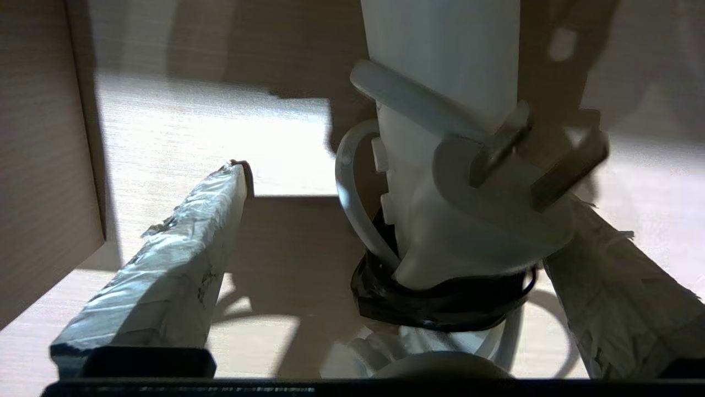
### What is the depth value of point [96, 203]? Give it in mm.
It's roughly 169mm from the lens.

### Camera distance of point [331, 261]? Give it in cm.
It's 18.7cm away.

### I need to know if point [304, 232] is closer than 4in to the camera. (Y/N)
N

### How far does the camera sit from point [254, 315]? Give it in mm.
Depth: 192mm.

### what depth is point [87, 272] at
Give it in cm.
That's 17.8cm.

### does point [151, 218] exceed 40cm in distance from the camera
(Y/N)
N

